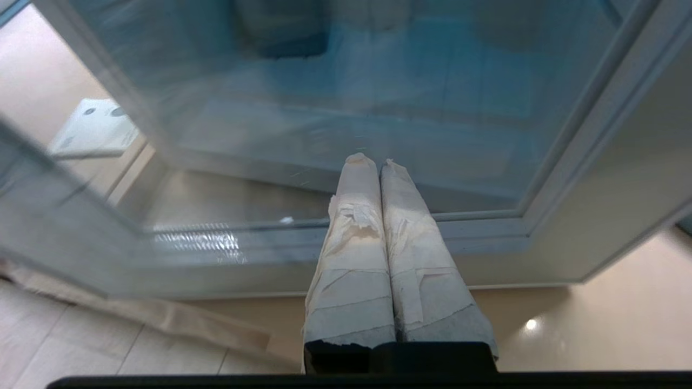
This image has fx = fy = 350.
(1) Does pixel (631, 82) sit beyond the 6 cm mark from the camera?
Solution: Yes.
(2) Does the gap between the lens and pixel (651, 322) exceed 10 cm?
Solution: Yes.
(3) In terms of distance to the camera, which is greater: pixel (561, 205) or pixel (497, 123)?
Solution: pixel (497, 123)
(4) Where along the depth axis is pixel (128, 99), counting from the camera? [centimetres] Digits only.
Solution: 27.9
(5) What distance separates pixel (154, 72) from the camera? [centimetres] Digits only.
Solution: 29.0
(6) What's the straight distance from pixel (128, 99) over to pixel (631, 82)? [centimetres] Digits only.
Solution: 31.7
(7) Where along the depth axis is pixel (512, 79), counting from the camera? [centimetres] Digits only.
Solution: 32.1
